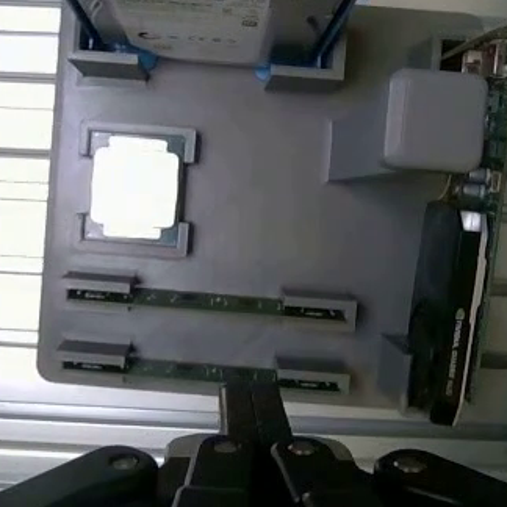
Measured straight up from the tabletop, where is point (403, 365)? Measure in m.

0.043 m

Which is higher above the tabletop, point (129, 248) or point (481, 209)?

point (481, 209)

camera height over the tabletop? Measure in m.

0.326 m

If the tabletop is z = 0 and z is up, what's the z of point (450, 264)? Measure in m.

0.076 m

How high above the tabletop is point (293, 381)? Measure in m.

0.022 m

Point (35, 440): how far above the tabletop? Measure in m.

0.000 m

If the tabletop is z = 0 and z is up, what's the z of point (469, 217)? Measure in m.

0.076 m

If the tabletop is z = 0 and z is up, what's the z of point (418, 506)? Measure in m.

0.230 m

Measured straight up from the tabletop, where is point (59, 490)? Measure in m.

0.235 m

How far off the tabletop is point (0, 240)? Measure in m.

0.000 m

